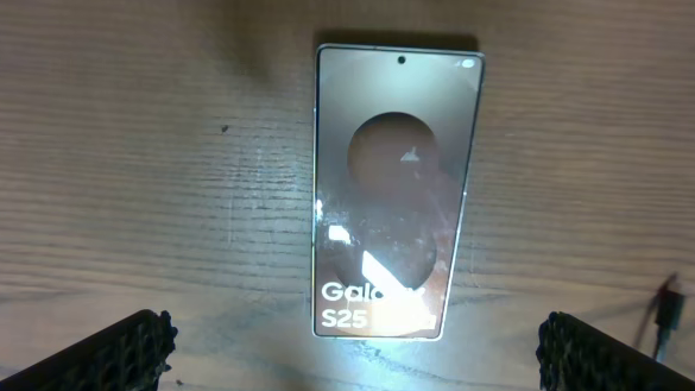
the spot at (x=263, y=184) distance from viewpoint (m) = 0.204
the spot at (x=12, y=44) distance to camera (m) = 0.177
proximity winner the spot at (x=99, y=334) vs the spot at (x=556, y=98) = spot at (x=99, y=334)
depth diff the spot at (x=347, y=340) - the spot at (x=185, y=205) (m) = 0.036
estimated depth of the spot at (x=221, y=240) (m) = 0.214
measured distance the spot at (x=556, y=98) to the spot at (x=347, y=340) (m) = 0.183
